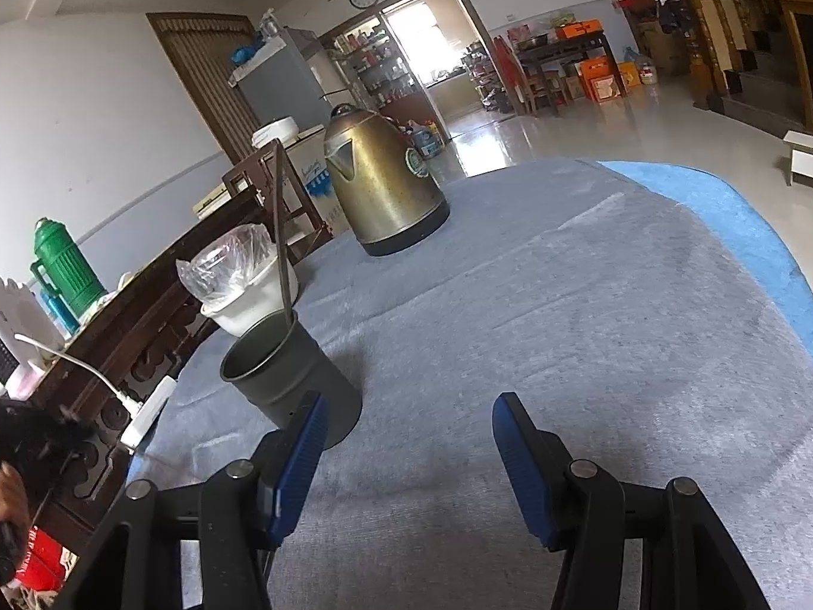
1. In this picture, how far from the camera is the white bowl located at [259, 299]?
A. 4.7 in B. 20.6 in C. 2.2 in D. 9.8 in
B.
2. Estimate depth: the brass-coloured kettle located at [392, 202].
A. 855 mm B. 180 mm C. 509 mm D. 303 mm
C.
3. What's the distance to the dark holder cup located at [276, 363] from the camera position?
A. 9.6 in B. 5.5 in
A.
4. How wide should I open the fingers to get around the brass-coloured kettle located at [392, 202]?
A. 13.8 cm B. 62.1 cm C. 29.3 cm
A.
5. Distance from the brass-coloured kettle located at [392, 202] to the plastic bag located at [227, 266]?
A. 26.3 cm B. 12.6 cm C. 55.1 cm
A.
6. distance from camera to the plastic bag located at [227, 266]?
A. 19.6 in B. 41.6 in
A.
